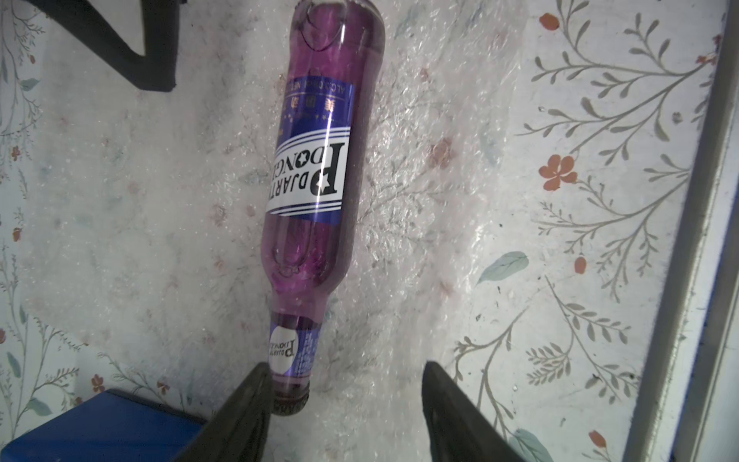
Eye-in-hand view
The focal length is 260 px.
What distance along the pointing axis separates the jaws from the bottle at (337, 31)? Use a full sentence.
The remaining forward travel before the fingers are even with the bottle at (337, 31) is 95 mm.

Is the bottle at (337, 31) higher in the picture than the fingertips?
Yes.

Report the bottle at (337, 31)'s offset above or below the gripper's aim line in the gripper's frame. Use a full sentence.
For the arm to point straight at the bottle at (337, 31), its up/down shift in the gripper frame is 112 mm up.

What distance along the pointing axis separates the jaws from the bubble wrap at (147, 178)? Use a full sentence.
The remaining forward travel before the fingers are even with the bubble wrap at (147, 178) is 146 mm.

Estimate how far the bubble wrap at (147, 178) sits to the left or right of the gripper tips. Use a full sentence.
To line the gripper up with the bubble wrap at (147, 178), it needs to move 168 mm left.

